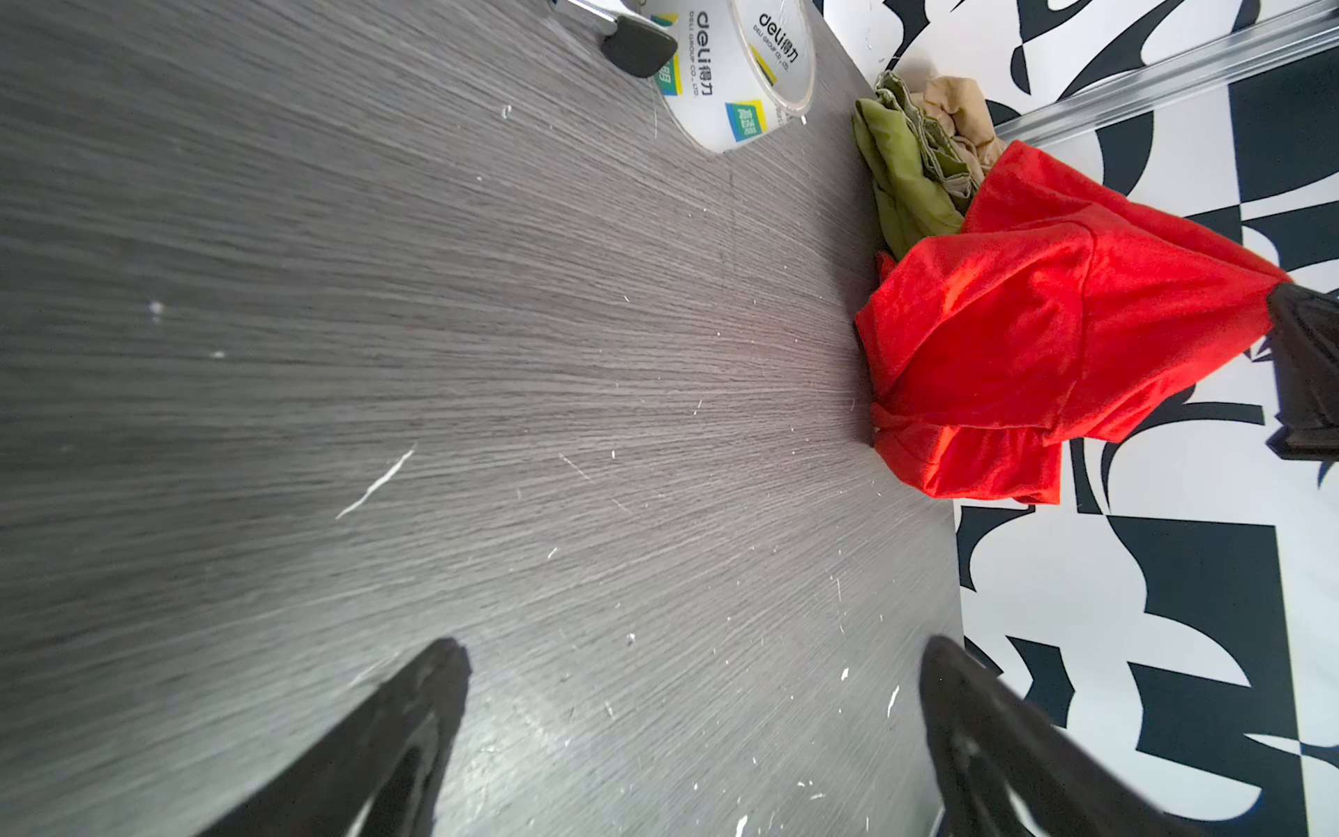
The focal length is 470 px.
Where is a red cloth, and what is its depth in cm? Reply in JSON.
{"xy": [1015, 340], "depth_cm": 33.1}
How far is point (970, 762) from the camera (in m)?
0.08
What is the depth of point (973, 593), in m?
0.71
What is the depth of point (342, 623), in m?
0.12
